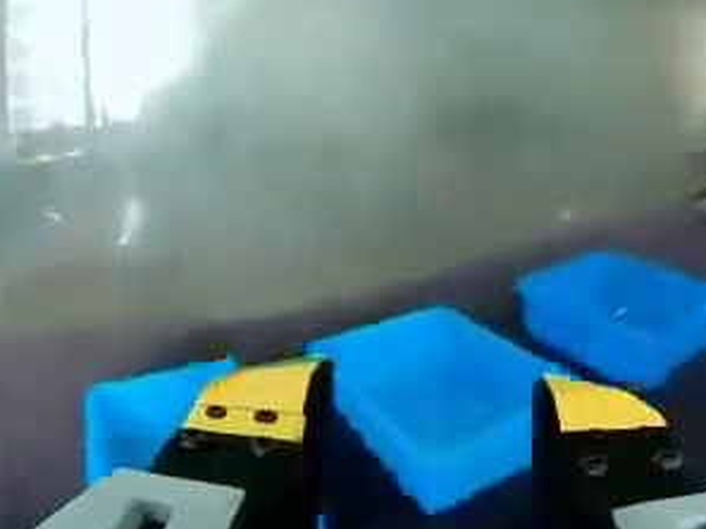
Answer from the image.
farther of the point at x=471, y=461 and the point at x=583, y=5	the point at x=583, y=5
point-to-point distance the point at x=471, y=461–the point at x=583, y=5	67.6 centimetres
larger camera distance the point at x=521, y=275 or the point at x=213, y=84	the point at x=521, y=275
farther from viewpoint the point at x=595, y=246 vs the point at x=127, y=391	the point at x=595, y=246
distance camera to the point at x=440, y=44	56.5 centimetres
